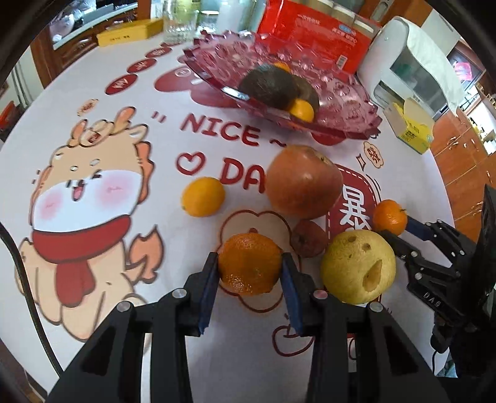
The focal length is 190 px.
Suppose both were swapped for identical balls at the same spots. Which ball would appear tinier, the orange @ <250, 259> or the dark curved fruit @ <269, 84>?
A: the orange
B: the dark curved fruit
=> B
Tearing strips off a print of this image starting at its bottom, which of the orange @ <250, 259> or the dark curved fruit @ <269, 84> is torn away first?
A: the orange
B: the dark curved fruit
=> A
With one ping from a sonar on the camera, would it pick up the echo off the orange @ <250, 259> before the one off the dark curved fruit @ <269, 84>?
A: yes
B: no
=> A
